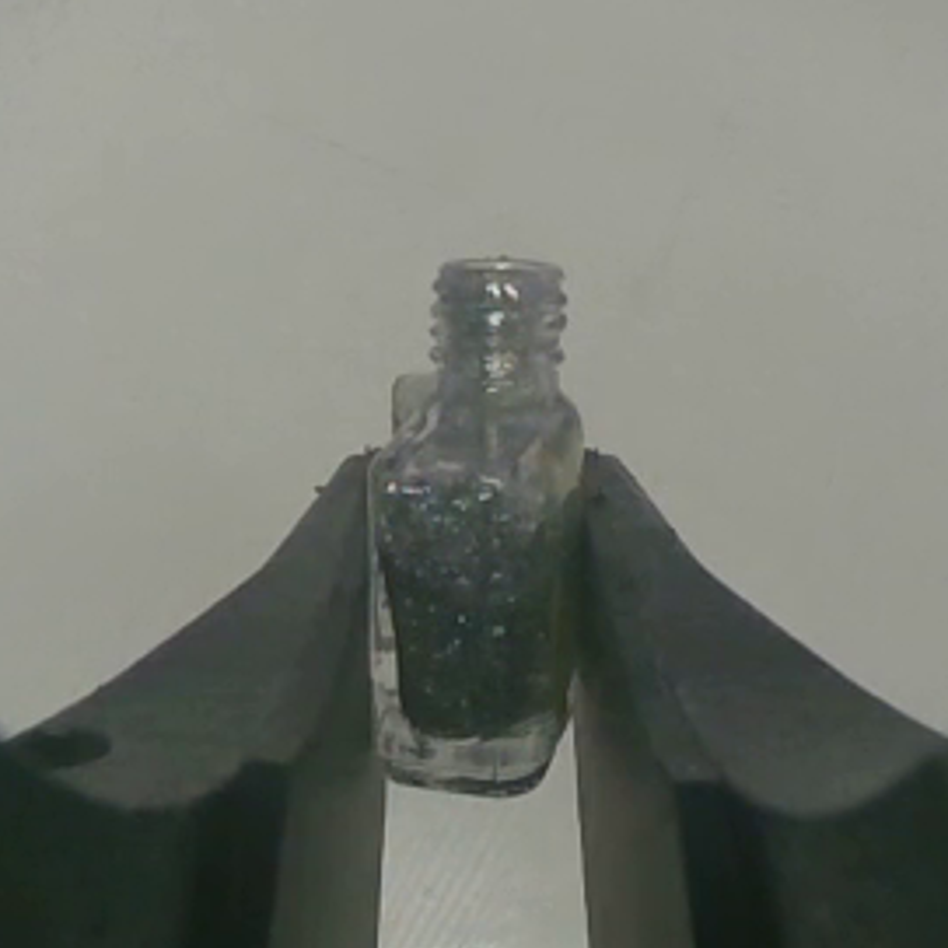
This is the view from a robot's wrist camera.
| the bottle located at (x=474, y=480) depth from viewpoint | 11.7 cm |
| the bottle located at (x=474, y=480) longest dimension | 4.7 cm |
